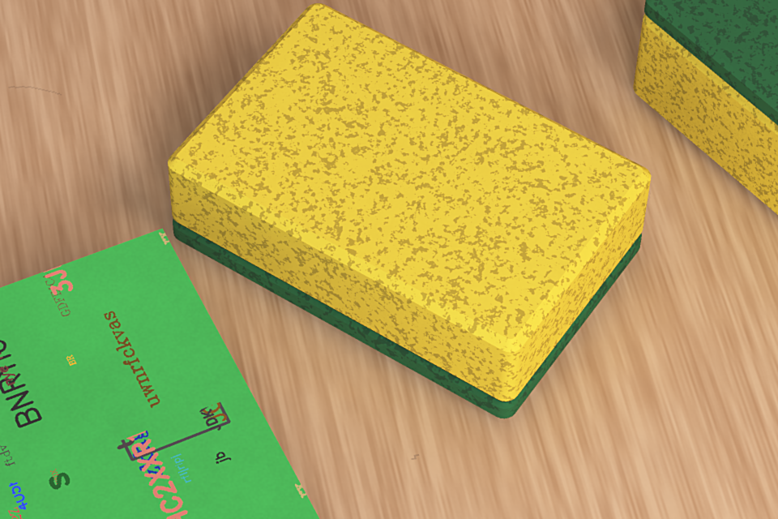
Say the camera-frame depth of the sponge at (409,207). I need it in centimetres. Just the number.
57.9
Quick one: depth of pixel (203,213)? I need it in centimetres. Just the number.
59.2
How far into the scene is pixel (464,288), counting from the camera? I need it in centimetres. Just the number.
56.6
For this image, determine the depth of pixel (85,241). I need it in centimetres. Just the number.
60.8
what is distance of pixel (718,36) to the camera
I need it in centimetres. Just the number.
60.2
